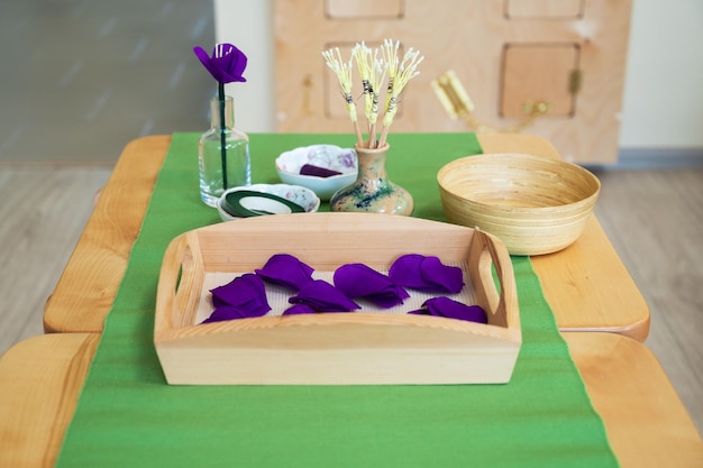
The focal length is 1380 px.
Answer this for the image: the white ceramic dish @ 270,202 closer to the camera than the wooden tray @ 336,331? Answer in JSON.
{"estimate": false}
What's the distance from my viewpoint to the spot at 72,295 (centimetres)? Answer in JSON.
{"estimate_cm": 148.7}
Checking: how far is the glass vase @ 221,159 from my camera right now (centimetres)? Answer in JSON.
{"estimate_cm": 171.0}
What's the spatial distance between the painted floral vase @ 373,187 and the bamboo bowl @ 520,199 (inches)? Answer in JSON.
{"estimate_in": 8.3}
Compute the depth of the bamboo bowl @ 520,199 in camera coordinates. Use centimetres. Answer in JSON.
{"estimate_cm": 170.5}
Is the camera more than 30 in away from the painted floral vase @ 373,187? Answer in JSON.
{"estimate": true}
